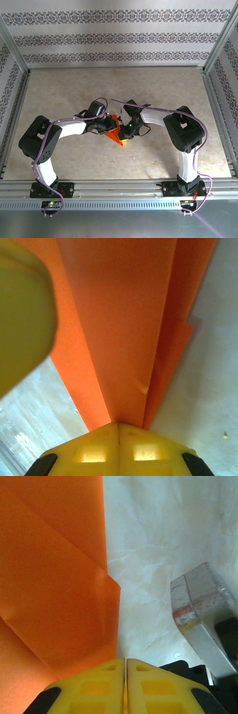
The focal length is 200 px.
**Question:** Do we move right or left to line up with the creased paper near (x=44, y=575)?
**Answer:** I'd say left.

**Question:** How far forward along the gripper's axis does the creased paper near (x=44, y=575) sit relative to the gripper's fingertips?
**Answer:** Still 8 millimeters.

**Question:** In the wrist camera image, does the gripper need to move up or down to point straight at the creased paper near (x=44, y=575)?
**Answer:** It has to go up to point at the creased paper near (x=44, y=575).

